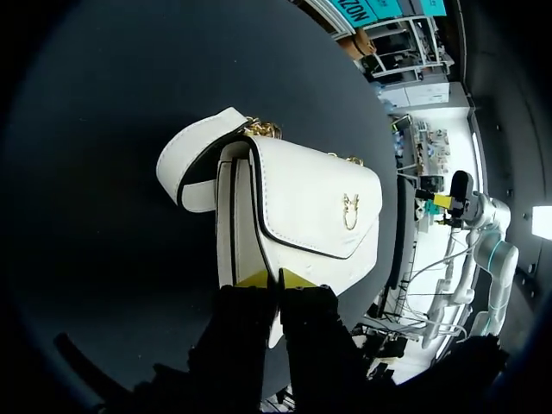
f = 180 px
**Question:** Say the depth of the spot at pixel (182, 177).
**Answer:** Depth: 0.09 m.

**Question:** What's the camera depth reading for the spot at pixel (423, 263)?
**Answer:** The camera is 3.14 m from the spot at pixel (423, 263).

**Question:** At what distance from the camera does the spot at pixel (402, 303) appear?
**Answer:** About 3.37 m.

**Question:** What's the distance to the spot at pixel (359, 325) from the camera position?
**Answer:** 1.46 m.

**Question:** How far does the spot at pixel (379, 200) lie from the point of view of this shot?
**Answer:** Its depth is about 0.20 m.

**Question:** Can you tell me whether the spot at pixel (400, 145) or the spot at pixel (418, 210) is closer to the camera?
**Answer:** That's the spot at pixel (418, 210).

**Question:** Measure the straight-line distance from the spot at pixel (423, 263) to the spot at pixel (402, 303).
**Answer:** Estimated: 1.20 m.

